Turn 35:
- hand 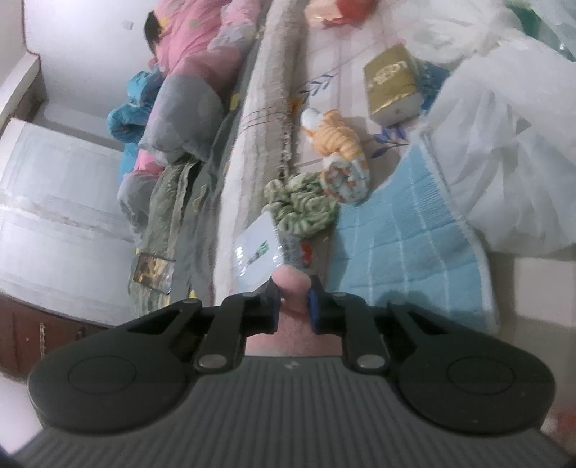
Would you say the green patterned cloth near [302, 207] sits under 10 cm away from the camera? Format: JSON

{"value": false}

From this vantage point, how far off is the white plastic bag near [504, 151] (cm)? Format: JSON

{"value_cm": 8.4}

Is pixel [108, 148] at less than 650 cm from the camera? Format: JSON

{"value": true}

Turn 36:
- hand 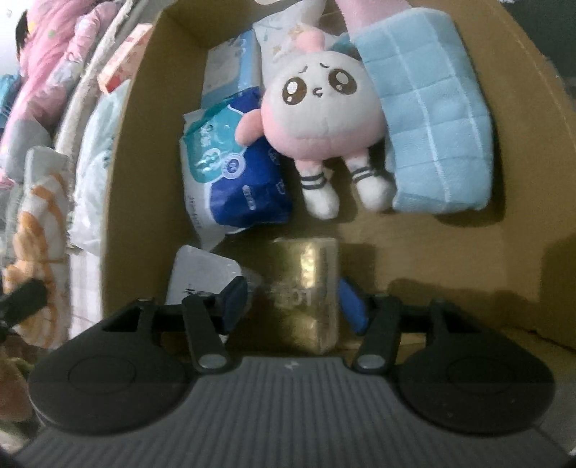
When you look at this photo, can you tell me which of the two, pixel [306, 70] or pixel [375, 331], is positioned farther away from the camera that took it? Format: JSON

{"value": "pixel [306, 70]"}

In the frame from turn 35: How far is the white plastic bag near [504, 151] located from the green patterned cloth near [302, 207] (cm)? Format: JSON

{"value_cm": 20.2}

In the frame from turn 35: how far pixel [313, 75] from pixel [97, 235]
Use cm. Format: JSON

{"value_cm": 293.2}

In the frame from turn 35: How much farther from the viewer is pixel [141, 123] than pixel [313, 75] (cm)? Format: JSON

{"value_cm": 111.9}

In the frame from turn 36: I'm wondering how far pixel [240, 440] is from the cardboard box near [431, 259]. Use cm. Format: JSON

{"value_cm": 17.7}

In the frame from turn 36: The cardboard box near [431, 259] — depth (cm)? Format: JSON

{"value_cm": 17.4}

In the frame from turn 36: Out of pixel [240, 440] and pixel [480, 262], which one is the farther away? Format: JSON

{"value": "pixel [480, 262]"}

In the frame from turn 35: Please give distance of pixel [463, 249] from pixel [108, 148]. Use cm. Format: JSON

{"value_cm": 358.2}

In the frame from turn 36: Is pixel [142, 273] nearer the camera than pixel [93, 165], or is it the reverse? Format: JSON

{"value": "pixel [142, 273]"}

